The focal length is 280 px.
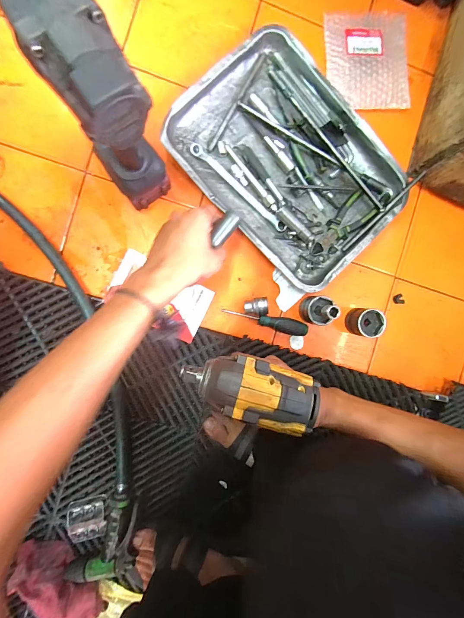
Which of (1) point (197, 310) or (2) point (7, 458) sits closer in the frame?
(2) point (7, 458)

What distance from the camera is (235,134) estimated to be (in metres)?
0.50

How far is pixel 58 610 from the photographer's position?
44.4 centimetres

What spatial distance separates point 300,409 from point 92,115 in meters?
0.30

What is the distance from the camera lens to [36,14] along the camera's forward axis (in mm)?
211

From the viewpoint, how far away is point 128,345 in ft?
0.81

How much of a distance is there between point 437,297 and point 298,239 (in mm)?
307

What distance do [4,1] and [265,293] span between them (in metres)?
0.43

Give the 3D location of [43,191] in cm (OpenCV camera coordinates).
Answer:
(-31.7, -19.7, 47.1)

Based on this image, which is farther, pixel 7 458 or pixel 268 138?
pixel 268 138

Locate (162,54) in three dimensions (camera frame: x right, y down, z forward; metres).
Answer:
(-0.121, -0.442, 0.485)

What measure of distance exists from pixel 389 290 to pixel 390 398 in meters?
0.20

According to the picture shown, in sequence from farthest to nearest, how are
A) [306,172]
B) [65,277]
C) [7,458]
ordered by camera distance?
1. [306,172]
2. [65,277]
3. [7,458]

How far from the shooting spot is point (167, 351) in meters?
0.51

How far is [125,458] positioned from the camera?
486 millimetres

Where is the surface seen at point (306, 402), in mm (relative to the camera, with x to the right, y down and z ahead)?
(67, 85, 252)

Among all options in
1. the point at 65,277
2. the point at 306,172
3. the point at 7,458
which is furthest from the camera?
the point at 306,172

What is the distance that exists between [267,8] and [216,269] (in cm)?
53.8

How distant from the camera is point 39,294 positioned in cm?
47.4

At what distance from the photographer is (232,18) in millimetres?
498

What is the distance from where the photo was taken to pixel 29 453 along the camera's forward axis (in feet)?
0.60

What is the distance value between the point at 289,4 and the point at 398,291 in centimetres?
57.1

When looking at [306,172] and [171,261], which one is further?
[306,172]
